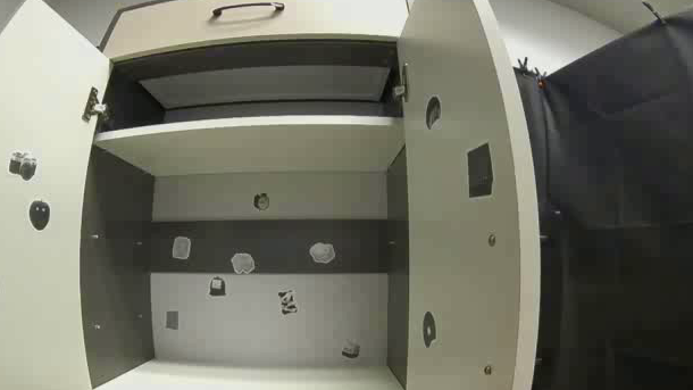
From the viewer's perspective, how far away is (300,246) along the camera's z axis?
71.9cm

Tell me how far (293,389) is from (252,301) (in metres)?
0.237

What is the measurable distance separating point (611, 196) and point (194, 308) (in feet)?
3.681

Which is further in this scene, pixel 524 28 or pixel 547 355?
pixel 524 28

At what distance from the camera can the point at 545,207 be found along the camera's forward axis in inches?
42.88

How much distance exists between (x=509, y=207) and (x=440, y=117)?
6.35 inches

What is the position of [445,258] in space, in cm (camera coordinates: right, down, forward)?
(9.0, 6.3, 31.6)

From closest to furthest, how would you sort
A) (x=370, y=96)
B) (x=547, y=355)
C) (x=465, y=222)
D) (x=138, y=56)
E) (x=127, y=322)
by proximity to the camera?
1. (x=465, y=222)
2. (x=138, y=56)
3. (x=127, y=322)
4. (x=370, y=96)
5. (x=547, y=355)

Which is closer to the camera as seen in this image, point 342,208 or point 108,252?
point 108,252

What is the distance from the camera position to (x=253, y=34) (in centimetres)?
48.8

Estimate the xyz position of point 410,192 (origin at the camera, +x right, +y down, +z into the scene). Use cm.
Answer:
(8.1, -0.4, 45.4)

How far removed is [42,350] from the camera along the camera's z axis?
0.286 metres

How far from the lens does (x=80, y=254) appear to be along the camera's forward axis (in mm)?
418

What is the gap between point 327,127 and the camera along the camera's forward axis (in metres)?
0.513

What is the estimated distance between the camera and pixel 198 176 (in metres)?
0.738

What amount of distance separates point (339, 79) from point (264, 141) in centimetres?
21.0

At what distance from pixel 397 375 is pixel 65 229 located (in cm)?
59.0

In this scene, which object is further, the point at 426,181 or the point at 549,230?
the point at 549,230

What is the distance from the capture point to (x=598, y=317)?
797mm

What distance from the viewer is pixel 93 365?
40.1 centimetres

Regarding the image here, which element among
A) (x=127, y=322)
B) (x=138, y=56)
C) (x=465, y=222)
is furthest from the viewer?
(x=127, y=322)

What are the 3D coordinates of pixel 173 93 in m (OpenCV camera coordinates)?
(-0.338, -0.243, 0.648)

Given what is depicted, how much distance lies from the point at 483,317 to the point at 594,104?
1.084 m
